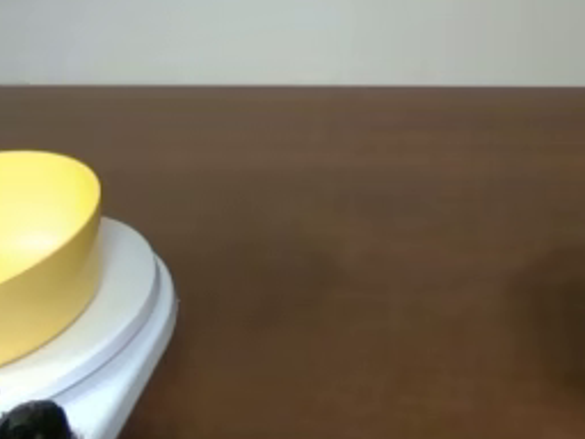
1. How far is the spot at (19, 430) to the spot at (300, 60) (cm)? Reply in plain English.
Roughly 56.3 centimetres in a straight line.
2. Which object, the spot at (300, 60) or the spot at (220, 355), has more distance to the camera? Reply in plain English.
That's the spot at (300, 60).
3. What distance separates the spot at (538, 378) from the camera (cm)? Reply in plain English.
32.5 centimetres or so.
4. What distance is there between the spot at (538, 378) and the spot at (483, 261) (cm)? Reply in plain English.
I'd say 9.2 centimetres.
5. Compute the depth of the spot at (483, 261) in camera coordinates. In cm, please. Reply in plain English.
Looks like 40.4 centimetres.
6. how far is it the spot at (220, 355) to the spot at (437, 232)
In cm, please. Reply in plain English.
It comes to 14.5 centimetres.
7. Let me know how far beyond the spot at (437, 232) the spot at (490, 110) sits along the viewing direction. In cm, please. Reply in plain English.
13.0 centimetres behind.
8. the depth at the spot at (19, 430) (cm)? Reply in plain English.
It's about 9.3 centimetres away.
